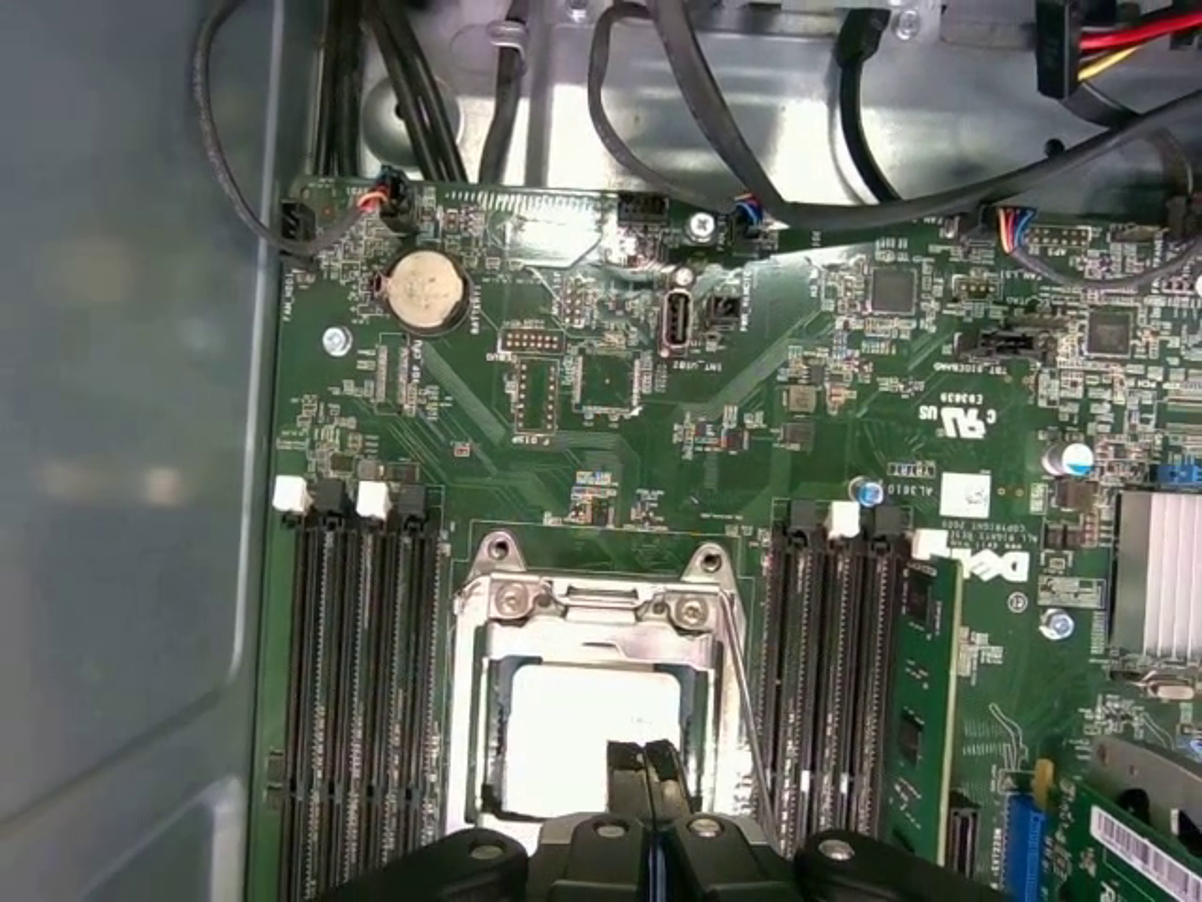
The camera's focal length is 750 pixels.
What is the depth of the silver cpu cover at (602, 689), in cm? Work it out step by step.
Physical size ≈ 7.5 cm
Opposite edges: (451, 689), (739, 689)
Apparent size = 739 - 451 = 288 px
Depth = focal length · physical size / apparent size = 750 · 7.5 / 288 = 19.5 cm
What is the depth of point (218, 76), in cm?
16.6
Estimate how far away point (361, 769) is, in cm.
19.5
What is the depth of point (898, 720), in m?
0.186
